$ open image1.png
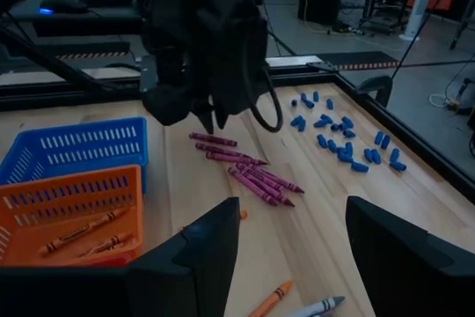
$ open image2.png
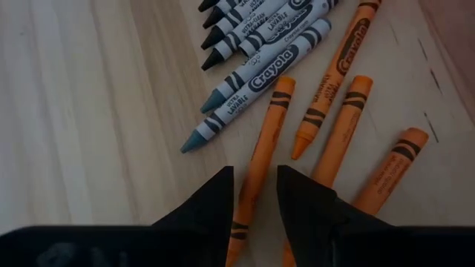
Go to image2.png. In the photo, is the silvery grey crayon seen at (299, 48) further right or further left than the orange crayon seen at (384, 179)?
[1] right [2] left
[2]
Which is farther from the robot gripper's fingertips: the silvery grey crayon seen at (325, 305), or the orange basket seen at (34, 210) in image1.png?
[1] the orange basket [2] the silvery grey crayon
[1]
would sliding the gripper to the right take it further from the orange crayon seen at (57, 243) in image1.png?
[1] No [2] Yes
[2]
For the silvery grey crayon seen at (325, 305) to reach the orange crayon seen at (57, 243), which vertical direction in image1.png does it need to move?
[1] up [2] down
[1]
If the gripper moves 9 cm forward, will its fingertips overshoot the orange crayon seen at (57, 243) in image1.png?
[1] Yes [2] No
[2]
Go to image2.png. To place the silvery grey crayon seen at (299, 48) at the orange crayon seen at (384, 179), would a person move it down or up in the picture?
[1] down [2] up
[1]
